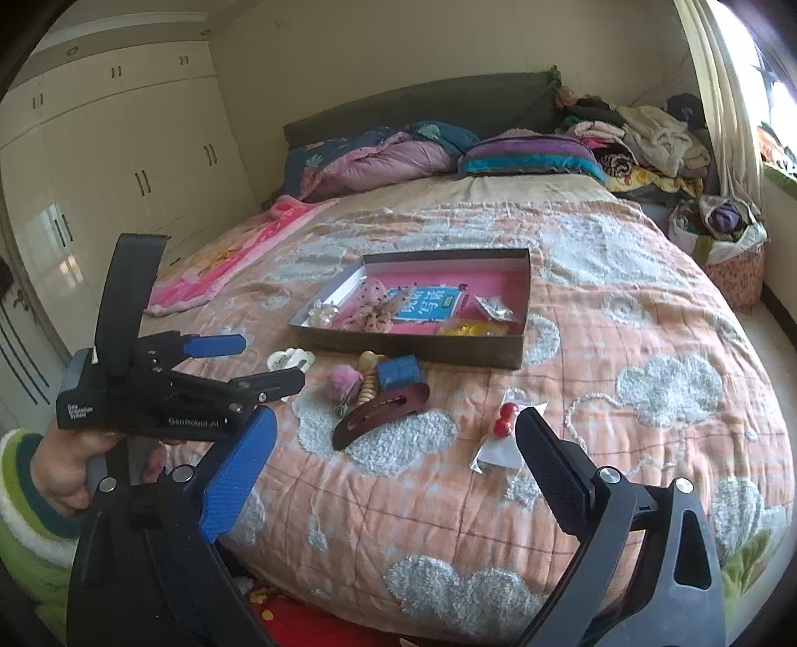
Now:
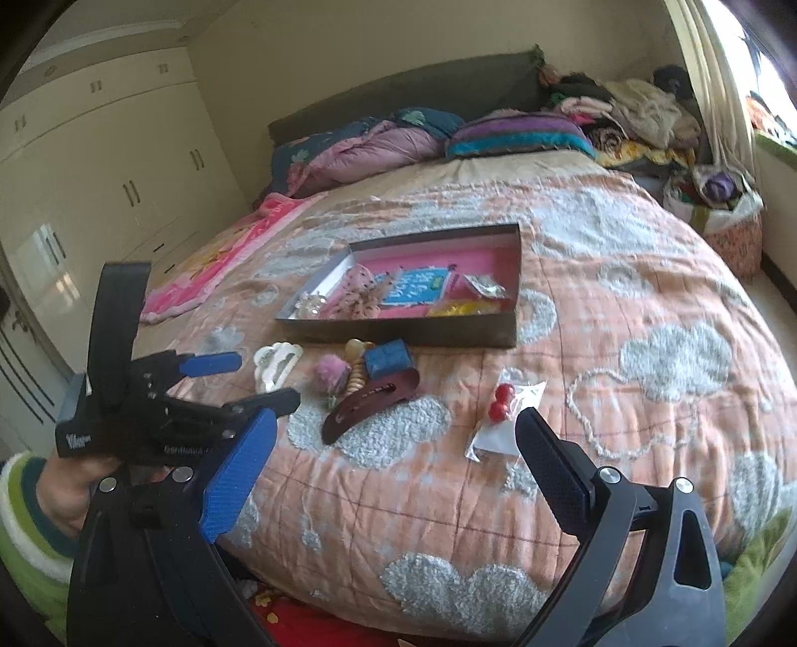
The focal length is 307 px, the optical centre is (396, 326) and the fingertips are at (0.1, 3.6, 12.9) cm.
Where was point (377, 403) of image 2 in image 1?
[387, 414]
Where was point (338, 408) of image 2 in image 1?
[349, 416]
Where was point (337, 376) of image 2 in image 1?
[350, 385]
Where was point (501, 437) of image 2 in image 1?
[504, 451]
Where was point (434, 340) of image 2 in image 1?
[443, 357]
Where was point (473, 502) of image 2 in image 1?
[475, 510]
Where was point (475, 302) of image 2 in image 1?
[485, 324]
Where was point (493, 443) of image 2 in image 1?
[496, 457]
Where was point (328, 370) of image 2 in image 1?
[342, 379]
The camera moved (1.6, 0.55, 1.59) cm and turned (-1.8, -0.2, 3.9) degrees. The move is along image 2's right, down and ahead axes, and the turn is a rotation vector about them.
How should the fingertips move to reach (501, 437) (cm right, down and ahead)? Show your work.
Match in image 1: (504, 451)
Lens distortion: too large to triangulate
Depth by eye ≈ 20.8 cm
Right of the camera ≈ 7.8 cm
Down from the camera ≈ 8.3 cm
Offset = (right, down, depth) - fingertips = (7.8, 8.3, 20.8) - (0.1, 3.6, 12.9) = (7.7, 4.7, 7.9) cm
Is that point where the fingertips would close? no
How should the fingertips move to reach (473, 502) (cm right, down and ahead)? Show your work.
Match in image 1: (475, 510)
Lens distortion: too large to triangulate
Depth by eye ≈ 18.4 cm
Right of the camera ≈ 5.4 cm
Down from the camera ≈ 12.4 cm
Offset = (right, down, depth) - fingertips = (5.4, 12.4, 18.4) - (0.1, 3.6, 12.9) = (5.3, 8.8, 5.5) cm
Is that point where the fingertips would close? no
